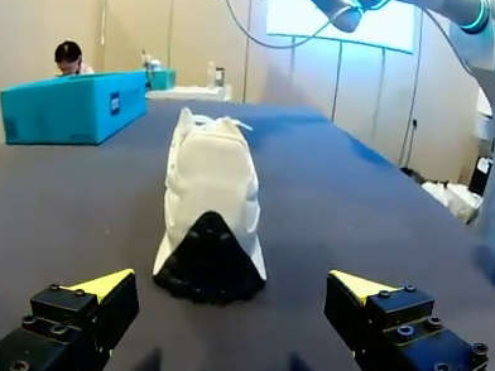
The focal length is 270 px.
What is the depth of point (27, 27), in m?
1.498
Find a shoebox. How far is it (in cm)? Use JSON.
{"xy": [77, 110], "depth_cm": 48.0}
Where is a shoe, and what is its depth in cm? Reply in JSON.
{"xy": [208, 261], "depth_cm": 17.4}
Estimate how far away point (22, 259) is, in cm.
19.2
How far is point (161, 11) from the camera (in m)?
2.199
